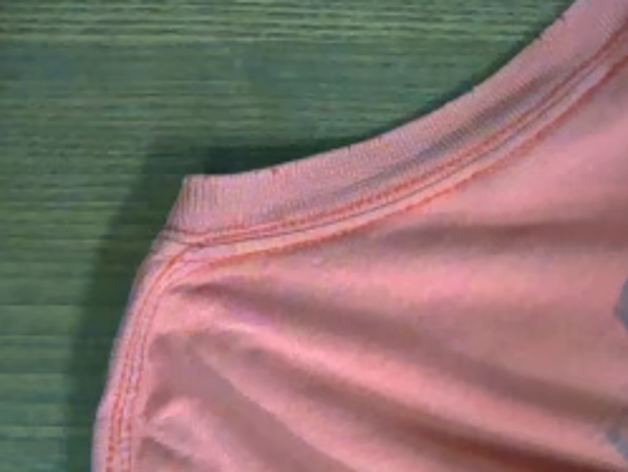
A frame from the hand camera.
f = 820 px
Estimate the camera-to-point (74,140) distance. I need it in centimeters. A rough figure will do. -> 22
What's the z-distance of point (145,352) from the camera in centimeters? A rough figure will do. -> 21
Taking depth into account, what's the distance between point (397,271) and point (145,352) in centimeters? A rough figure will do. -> 7
